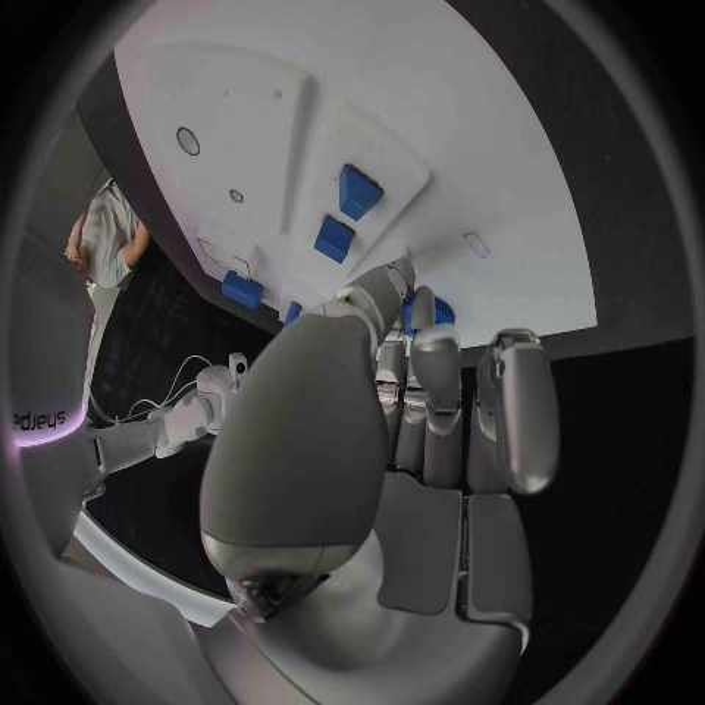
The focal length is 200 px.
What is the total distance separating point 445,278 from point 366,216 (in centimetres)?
7.2

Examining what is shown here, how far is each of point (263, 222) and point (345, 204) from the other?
9.0 cm

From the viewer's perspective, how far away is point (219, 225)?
16.3 centimetres

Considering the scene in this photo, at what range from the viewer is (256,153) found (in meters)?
0.083

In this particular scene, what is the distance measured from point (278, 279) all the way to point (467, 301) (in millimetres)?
216

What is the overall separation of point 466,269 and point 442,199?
5.0 cm

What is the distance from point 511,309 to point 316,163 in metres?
0.165

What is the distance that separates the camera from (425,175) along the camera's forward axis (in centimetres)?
7.7

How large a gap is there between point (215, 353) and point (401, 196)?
1.263 meters

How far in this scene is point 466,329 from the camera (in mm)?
188

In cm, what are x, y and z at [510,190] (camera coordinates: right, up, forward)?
(7.3, 6.3, 6.6)

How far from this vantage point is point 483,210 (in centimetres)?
8.2

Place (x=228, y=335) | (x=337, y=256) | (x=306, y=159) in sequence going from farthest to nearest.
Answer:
(x=228, y=335) → (x=337, y=256) → (x=306, y=159)

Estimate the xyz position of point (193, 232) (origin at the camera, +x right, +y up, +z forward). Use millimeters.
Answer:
(-211, 126, 188)

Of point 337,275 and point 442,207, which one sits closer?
point 442,207

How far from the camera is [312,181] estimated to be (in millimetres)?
100

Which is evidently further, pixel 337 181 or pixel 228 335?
pixel 228 335

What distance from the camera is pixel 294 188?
0.359 feet

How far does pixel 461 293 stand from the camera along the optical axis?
0.477ft

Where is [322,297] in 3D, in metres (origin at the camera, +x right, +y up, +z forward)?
(-0.041, 0.055, 0.233)

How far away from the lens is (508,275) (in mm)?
109

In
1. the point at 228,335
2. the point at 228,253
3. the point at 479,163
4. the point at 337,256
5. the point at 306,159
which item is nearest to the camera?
the point at 479,163
